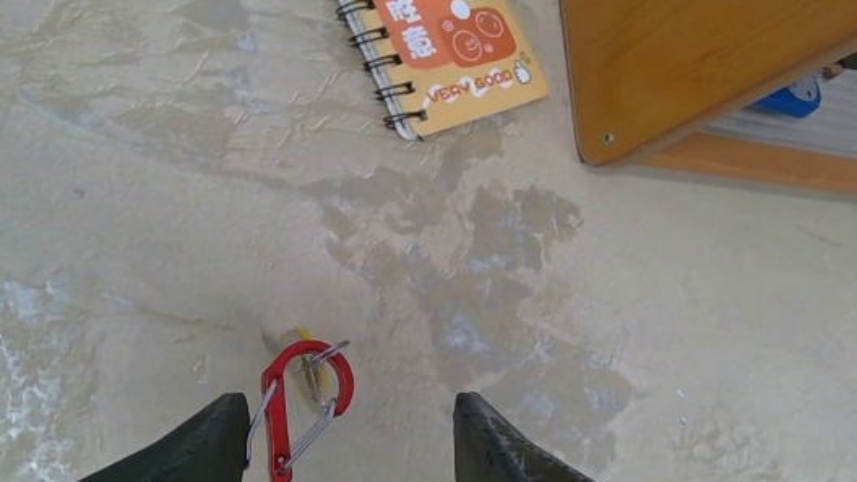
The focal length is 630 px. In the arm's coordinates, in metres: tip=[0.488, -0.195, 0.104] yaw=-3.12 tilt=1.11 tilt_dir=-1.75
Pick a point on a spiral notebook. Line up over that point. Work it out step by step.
Spiral notebook: at (439, 36)
Spot straight below the gripper: (269, 423)
Gap right in the image ≈ 0.063 m
Gap up in the image ≈ 0.164 m
Image right, in the arm's axes = (cos(yaw), sin(yaw)) = (cos(-3.12), sin(-3.12)) = (-1.000, -0.022)
Image up, in the arm's axes = (-sin(yaw), cos(yaw)) = (0.022, -1.000)
Move = gap right · image right + gap up · image up = 0.063 · (-1.000, -0.022) + 0.164 · (0.022, -1.000) = (-0.059, -0.165) m
Goal = tip + move = (0.488, -0.195) + (-0.059, -0.165) = (0.429, -0.360) m
Distance to move = √((-0.059)² + (-0.165)²) = 0.175 m
Lined up before moving (within 0.02 m)? 0.175 ≥ 0.02, so no
